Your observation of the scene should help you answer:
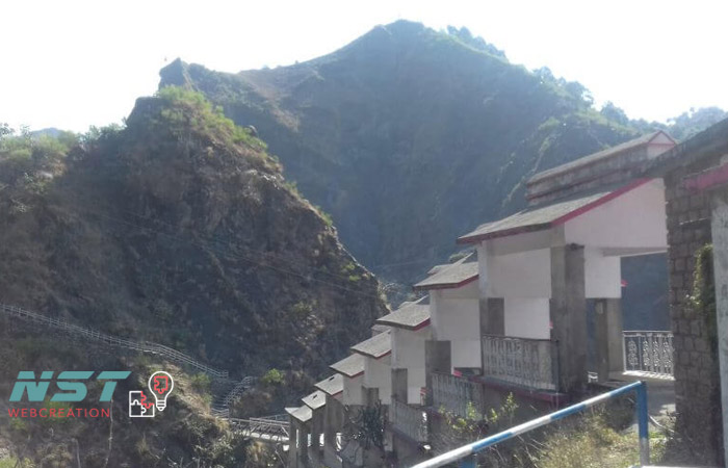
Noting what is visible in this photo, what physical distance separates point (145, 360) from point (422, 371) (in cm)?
1705

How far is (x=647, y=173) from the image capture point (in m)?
8.27

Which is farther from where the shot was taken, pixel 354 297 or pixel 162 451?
pixel 354 297

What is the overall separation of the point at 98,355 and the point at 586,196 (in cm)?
2566

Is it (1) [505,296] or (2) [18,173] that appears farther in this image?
(2) [18,173]

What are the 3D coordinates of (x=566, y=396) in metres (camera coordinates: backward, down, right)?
(-9.63, 2.17, 2.69)

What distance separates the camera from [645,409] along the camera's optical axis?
6.30 m

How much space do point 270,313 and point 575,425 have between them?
32.8 metres

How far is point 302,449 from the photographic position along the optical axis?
2564 cm

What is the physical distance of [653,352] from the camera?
1343cm

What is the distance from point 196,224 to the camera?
41.3 meters

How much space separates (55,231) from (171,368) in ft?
33.7

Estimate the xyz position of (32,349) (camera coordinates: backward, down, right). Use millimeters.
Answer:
(-28953, 4643, -13264)

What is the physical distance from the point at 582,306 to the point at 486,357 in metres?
2.26

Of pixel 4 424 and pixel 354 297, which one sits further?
pixel 354 297

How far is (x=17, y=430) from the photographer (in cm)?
2228

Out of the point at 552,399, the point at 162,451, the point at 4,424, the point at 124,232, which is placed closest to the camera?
the point at 552,399

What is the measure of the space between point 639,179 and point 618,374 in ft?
16.3

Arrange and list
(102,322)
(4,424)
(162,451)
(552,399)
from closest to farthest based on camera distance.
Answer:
(552,399)
(4,424)
(162,451)
(102,322)

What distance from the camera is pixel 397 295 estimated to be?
6328cm

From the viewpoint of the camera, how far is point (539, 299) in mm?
14188

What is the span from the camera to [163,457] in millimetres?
26656

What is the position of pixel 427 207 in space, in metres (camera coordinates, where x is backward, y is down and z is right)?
(-79.62, -2.92, 7.04)
